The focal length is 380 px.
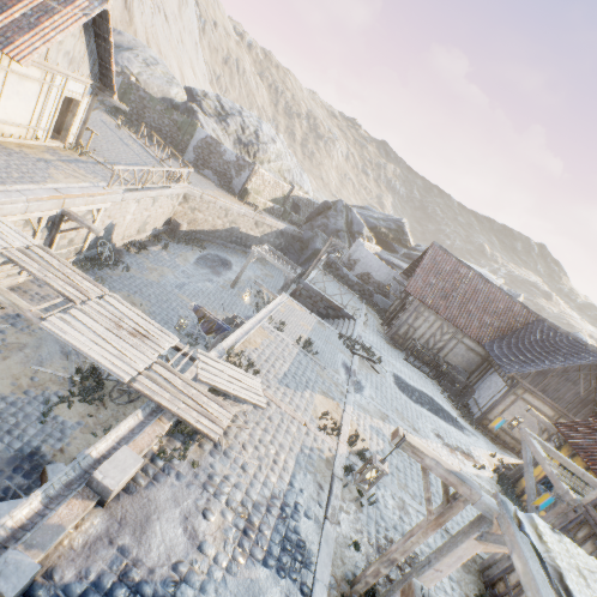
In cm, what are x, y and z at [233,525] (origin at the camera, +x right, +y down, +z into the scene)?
(-111, 385, 620)

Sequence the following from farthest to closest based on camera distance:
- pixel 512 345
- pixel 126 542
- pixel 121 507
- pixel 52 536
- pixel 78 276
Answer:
pixel 512 345 → pixel 78 276 → pixel 121 507 → pixel 126 542 → pixel 52 536

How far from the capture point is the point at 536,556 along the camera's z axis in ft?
16.4

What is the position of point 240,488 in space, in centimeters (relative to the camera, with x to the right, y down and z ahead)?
(-110, 359, 696)

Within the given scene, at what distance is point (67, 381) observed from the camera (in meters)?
10.7

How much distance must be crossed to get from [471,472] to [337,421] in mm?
6481

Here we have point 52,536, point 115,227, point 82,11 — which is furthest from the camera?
point 115,227

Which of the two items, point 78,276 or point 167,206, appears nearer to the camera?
point 78,276

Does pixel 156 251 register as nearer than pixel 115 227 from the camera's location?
No

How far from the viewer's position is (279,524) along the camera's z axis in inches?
268

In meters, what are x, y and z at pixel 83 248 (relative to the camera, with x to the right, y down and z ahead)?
(-9.30, -2.11, 16.18)

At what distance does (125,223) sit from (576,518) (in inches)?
795

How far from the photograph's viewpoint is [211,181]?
1288 inches

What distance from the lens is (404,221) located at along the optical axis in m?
44.7

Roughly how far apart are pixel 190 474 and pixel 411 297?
1993cm

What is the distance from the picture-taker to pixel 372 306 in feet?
94.4

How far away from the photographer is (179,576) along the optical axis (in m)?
5.01

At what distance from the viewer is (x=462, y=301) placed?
2320 centimetres

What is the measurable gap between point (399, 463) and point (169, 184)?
1917 centimetres

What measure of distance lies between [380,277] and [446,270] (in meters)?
5.96

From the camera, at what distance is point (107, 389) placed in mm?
11391

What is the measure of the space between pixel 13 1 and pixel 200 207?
608 inches

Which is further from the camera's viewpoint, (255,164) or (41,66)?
(255,164)
